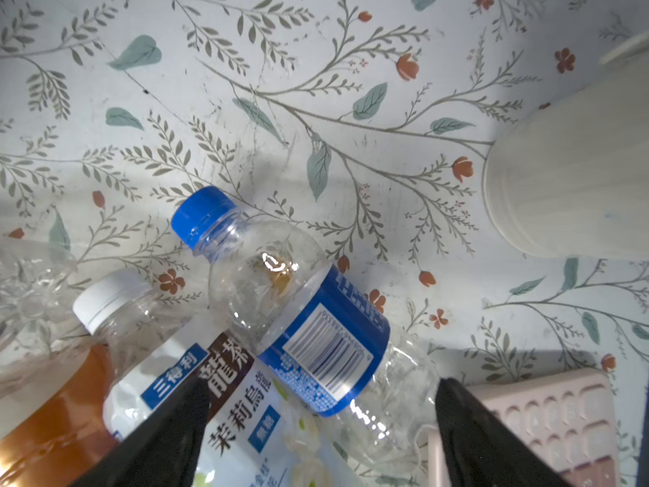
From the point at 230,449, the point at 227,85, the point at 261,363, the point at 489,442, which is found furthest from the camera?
the point at 227,85

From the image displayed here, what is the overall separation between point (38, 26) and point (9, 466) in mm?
218

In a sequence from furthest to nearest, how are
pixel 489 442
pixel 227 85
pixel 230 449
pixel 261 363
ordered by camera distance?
1. pixel 227 85
2. pixel 261 363
3. pixel 230 449
4. pixel 489 442

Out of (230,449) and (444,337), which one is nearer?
(230,449)

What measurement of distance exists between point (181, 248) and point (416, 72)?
0.618 ft

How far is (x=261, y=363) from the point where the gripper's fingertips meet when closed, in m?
0.057

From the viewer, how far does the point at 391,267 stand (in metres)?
0.181

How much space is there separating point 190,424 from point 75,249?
14.4 centimetres

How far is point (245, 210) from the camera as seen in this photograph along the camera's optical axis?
6.81 inches

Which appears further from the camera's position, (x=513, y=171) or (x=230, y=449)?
(x=513, y=171)

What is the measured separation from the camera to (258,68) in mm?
174

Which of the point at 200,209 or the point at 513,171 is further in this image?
the point at 513,171

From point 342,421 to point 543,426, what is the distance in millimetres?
121

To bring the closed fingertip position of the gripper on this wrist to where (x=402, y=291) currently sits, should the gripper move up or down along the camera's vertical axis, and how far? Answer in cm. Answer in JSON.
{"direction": "up", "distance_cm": 1.9}

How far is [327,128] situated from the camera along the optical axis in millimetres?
178

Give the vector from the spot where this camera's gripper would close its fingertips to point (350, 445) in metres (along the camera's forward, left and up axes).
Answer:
(0.082, -0.018, -0.072)

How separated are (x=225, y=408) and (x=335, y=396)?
0.047 m

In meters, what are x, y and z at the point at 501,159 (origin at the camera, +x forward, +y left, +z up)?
(0.172, -0.112, 0.050)

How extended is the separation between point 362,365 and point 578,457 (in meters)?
0.168

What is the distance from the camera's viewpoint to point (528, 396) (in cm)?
16.6

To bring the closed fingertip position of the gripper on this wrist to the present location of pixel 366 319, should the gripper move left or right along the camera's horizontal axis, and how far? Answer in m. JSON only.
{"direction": "right", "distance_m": 0.021}

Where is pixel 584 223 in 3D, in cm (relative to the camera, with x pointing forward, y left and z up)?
(13.0, -12.4, 0.9)

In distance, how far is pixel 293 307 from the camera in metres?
0.123

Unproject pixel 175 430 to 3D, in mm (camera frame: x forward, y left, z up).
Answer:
(76, 41, -48)

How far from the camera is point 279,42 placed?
0.576 ft

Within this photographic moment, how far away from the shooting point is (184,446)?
0.268 ft

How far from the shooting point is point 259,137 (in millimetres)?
174
